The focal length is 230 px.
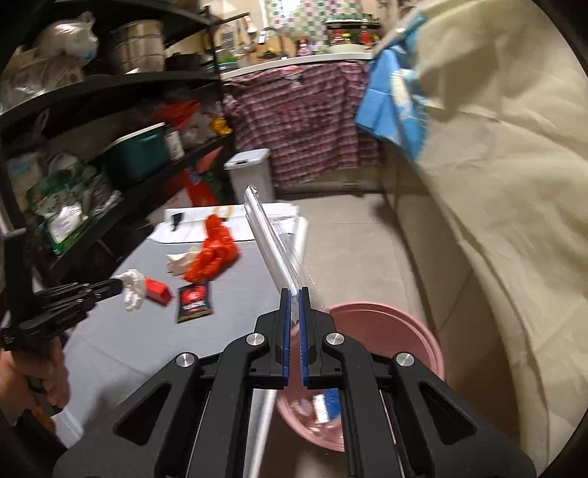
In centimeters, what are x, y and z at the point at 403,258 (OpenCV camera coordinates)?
(43.3, 6.9, 82.1)

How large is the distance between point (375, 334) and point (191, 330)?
0.326 metres

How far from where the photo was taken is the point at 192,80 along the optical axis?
767 millimetres

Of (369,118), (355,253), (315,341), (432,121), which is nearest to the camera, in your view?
(315,341)

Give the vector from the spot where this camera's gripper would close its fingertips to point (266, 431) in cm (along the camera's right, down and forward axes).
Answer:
(-3.3, 18.2, 6.1)

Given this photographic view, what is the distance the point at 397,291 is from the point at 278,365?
739mm

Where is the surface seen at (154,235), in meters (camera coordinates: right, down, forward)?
(-0.416, -0.016, 0.582)

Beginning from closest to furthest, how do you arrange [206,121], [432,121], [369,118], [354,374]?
[354,374] < [432,121] < [369,118] < [206,121]

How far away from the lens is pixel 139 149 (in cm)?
55.5

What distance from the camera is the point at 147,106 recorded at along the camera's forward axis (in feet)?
2.183

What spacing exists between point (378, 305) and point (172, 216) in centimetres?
61.9

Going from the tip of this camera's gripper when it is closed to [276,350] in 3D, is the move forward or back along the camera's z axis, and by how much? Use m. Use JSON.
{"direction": "back", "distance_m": 0.053}

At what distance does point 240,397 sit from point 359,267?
0.824 metres

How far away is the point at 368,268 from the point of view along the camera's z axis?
2.674 ft

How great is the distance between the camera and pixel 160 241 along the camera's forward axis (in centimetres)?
55.8

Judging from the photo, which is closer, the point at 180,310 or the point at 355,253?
the point at 180,310

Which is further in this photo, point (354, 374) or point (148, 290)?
point (148, 290)

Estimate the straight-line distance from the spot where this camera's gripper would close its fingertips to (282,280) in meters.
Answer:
0.018

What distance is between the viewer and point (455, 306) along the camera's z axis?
0.364 m

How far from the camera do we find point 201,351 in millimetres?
286

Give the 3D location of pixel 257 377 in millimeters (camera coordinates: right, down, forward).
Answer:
(-12, 45, 65)

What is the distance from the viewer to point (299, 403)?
0.362m

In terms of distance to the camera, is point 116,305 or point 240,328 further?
point 116,305

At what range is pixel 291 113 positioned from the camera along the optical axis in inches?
41.21

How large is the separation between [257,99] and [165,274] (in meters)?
1.008

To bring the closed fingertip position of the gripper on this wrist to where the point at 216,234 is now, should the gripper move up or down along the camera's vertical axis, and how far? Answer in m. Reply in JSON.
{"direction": "up", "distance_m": 0.051}

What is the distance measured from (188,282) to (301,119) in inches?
39.22
